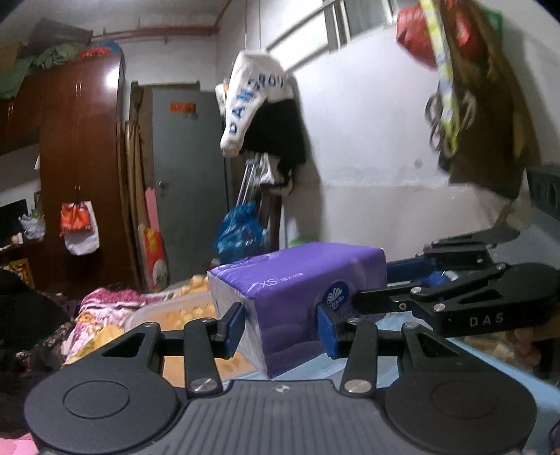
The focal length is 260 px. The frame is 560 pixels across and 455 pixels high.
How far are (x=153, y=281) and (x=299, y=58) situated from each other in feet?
7.055

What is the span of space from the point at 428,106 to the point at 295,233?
1097 mm

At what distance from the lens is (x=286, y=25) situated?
1.216 meters

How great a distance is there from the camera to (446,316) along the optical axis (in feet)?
0.392

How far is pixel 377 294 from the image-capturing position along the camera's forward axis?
0.557ft

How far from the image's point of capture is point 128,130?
2048 millimetres

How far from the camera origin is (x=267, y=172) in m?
1.448

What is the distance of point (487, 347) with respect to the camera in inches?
15.49

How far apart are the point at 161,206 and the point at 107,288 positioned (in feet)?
3.050

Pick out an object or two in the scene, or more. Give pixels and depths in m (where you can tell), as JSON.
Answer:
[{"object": "grey door", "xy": [189, 182], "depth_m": 2.404}, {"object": "white wall", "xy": [367, 147], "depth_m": 0.975}, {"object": "purple Vinda tissue pack", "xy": [301, 290], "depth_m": 0.158}, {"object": "clear plastic container", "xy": [175, 311]}]

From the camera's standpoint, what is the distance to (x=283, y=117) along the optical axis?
4.067 feet

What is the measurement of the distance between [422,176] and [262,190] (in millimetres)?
1126

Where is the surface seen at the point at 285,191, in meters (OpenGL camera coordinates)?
(0.026, 0.330, -1.473)

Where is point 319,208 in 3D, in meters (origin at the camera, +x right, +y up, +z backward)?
(0.202, 0.209, -1.328)

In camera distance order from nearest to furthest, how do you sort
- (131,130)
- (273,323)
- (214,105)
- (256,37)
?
(273,323)
(256,37)
(131,130)
(214,105)

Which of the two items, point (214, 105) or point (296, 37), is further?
point (214, 105)

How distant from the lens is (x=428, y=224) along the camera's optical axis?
79.5cm

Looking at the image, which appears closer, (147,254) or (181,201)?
(147,254)
